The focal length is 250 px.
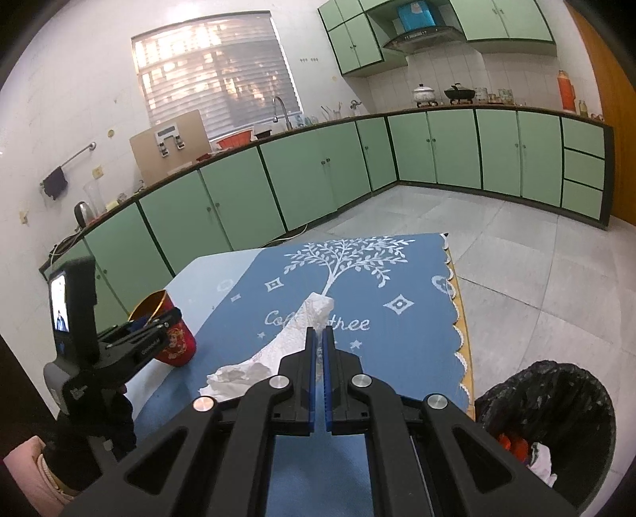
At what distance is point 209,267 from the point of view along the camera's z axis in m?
0.499

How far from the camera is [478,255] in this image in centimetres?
108.8

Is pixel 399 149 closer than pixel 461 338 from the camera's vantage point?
No

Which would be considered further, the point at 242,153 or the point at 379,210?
the point at 379,210

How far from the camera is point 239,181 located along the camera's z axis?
1509mm

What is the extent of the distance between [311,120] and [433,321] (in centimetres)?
254.1

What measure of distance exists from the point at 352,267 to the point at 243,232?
56.70 inches

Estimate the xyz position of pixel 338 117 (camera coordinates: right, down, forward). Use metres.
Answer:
(0.223, -1.676, 2.291)

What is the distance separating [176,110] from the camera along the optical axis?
1.465m

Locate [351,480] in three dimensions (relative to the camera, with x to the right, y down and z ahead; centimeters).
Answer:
(2.4, 14.8, 12.5)

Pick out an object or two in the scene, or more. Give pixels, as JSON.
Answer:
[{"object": "crumpled white tissue", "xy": [278, 350]}, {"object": "black bag", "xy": [557, 381]}, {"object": "pink sleeve", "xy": [23, 469]}]

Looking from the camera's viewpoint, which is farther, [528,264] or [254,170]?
[254,170]

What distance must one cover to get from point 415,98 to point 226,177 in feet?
6.287

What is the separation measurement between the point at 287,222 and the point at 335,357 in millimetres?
1779

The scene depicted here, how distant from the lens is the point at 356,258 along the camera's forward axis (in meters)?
0.364

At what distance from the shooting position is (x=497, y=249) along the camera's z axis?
107.0cm

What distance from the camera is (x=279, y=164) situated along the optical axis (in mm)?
1622

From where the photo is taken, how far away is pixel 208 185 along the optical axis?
139.8 centimetres
